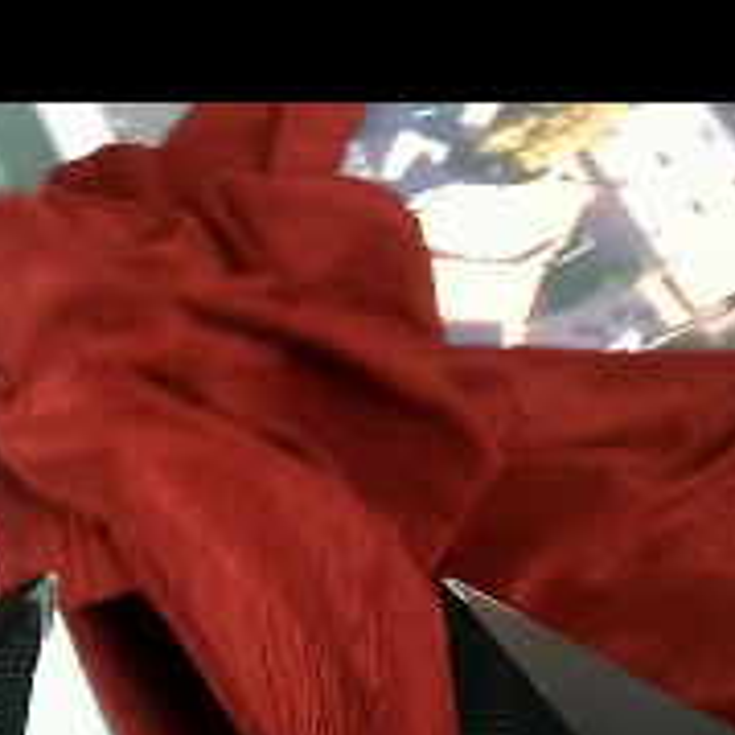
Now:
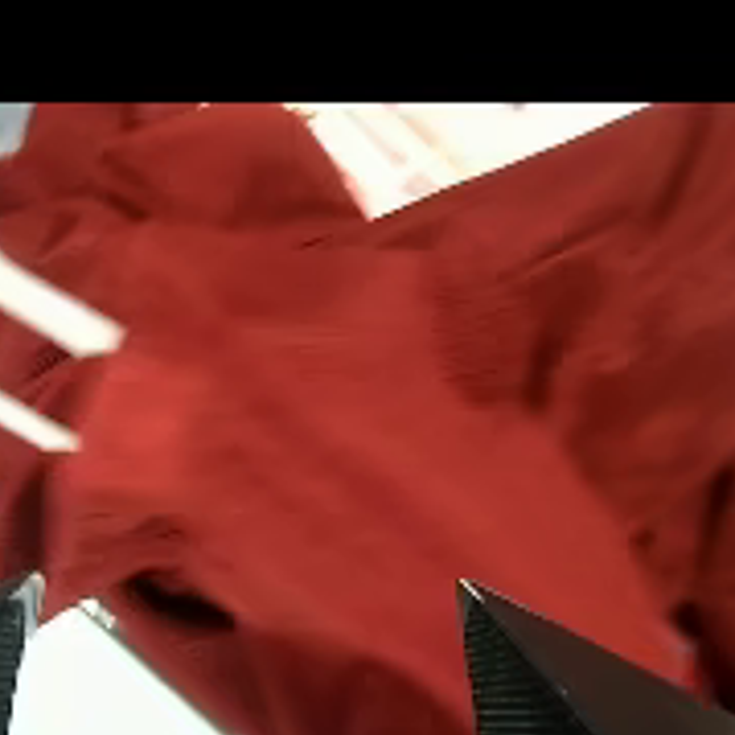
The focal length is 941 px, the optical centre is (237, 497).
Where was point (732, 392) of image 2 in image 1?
[702, 652]
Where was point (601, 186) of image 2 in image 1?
[664, 403]
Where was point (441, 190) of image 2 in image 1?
[514, 343]
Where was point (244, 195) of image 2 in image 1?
[334, 271]
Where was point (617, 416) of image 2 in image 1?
[583, 626]
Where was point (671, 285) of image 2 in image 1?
[688, 525]
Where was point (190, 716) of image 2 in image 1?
[83, 723]
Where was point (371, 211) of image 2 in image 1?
[443, 334]
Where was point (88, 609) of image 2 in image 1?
hidden
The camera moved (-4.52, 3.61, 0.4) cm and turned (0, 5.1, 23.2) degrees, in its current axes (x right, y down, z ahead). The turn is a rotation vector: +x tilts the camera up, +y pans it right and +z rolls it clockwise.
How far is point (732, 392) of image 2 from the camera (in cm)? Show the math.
Same point in image 1: (702, 652)
Lens distortion: small
Corrected for the turn = (702, 652) rotated by (0, -5.1, -23.2) degrees = (626, 474)
Parallax in x = 626 - 732 = -106 px
Pixels from centre = 626 - 237 = 389 px
Depth = (focal length * move right - pixels from centre * move ahead) / parallax = (941 * (-4.52) - 389 * 0.4) / (-106) = (-4253.32 - 155.6) / (-106) = -4408.92 / (-106) = 41.6 cm
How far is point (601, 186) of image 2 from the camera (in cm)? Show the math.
Same point in image 1: (664, 403)
Lens distortion: small
Corrected for the turn = (664, 403) rotated by (0, -5.1, -23.2) degrees = (501, 267)
Parallax in x = 501 - 601 = -100 px
Pixels from centre = 501 - 237 = 264 px
Depth = (focal length * move right - pixels from centre * move ahead) / parallax = (941 * (-4.52) - 264 * 0.4) / (-100) = (-4253.32 - 105.6) / (-100) = -4358.92 / (-100) = 43.6 cm
